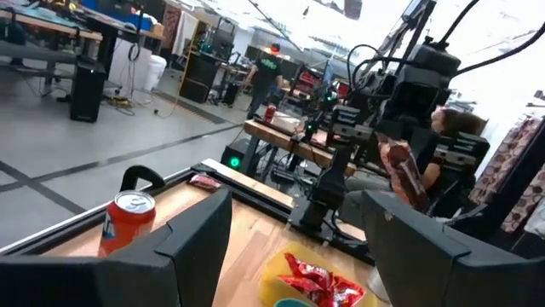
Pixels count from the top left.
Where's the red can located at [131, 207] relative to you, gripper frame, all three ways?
Shift 21.3 centimetres to the left, 14.6 centimetres down and 24.3 centimetres forward.
